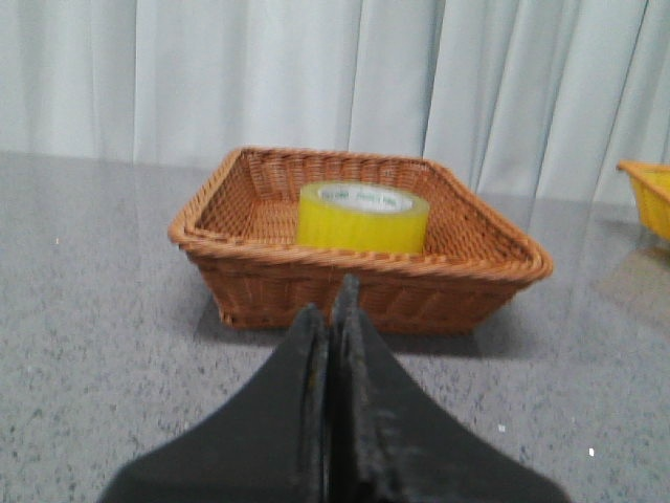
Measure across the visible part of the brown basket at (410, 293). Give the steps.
Actual size ≈ 24.0 cm
Edge pixels: (169, 235), (539, 246)
Apparent size = √((539 − 169)² + (246 − 235)²) = 370 px
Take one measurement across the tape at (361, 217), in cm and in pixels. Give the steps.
Actual size ≈ 10.4 cm
Edge pixels: (298, 211), (425, 223)
Apparent size = √((425 − 298)² + (223 − 211)²) = 128 px
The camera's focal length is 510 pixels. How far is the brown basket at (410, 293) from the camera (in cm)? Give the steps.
Depth = focal length × actual size / apparent size = 510 × 24.0 / 370 = 33.1 cm
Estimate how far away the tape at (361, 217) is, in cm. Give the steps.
Depth = focal length × actual size / apparent size = 510 × 10.4 / 128 = 41.4 cm
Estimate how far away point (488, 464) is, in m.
0.063
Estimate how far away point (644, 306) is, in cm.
43.9
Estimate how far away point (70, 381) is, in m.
0.271
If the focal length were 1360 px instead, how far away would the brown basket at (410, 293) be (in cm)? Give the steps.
Depth = focal length × actual size / apparent size = 1360 × 24.0 / 370 = 88.2 cm
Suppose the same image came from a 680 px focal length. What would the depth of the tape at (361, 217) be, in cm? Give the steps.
Depth = focal length × actual size / apparent size = 680 × 10.4 / 128 = 55.2 cm
